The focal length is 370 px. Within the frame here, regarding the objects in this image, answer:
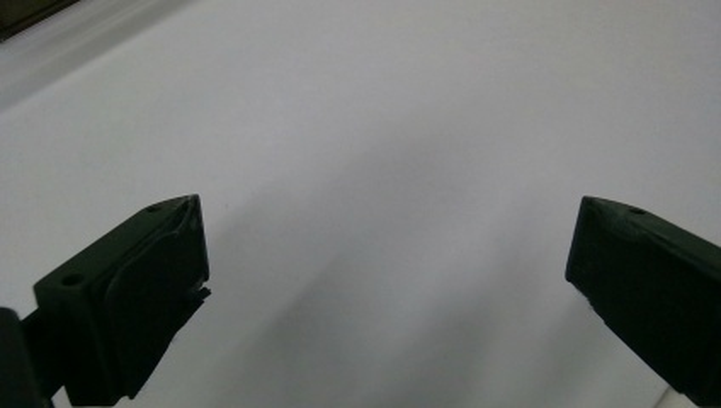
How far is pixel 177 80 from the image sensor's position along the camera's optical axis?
6.50 inches

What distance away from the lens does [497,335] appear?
0.391 feet

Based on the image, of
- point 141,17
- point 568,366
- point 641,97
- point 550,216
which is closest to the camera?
point 568,366

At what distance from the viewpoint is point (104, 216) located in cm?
13.8

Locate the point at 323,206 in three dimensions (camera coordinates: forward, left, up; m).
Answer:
(0.139, 0.014, -0.001)

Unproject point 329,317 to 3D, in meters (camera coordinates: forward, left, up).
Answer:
(0.122, 0.011, -0.037)

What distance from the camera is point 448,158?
0.15 metres

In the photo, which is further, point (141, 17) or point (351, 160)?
point (141, 17)

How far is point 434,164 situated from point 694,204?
0.322ft

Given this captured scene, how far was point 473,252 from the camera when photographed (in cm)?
13.0

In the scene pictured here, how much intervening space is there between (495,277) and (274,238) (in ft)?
0.26

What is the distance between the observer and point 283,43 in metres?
0.17

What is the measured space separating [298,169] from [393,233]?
0.149 ft

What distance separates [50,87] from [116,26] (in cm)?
4.3

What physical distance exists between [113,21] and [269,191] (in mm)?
129

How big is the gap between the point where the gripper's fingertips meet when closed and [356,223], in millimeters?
25

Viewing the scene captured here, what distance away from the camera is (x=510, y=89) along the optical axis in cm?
15.9

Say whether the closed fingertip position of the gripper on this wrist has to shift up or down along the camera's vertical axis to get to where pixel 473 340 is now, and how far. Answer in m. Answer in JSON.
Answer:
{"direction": "down", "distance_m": 0.037}

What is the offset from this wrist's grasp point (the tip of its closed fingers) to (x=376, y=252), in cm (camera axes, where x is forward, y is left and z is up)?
(1.7, 0.4, -1.0)

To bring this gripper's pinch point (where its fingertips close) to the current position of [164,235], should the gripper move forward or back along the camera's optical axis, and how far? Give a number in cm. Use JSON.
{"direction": "back", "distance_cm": 4.1}

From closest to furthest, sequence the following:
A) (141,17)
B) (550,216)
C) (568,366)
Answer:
(568,366) → (550,216) → (141,17)

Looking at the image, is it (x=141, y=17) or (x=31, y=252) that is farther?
(x=141, y=17)

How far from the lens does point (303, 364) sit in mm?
117

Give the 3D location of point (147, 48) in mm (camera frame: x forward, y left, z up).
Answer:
(173, 101, 74)

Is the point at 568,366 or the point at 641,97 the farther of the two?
the point at 641,97

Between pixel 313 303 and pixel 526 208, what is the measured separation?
8.5cm

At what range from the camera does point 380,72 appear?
0.540ft
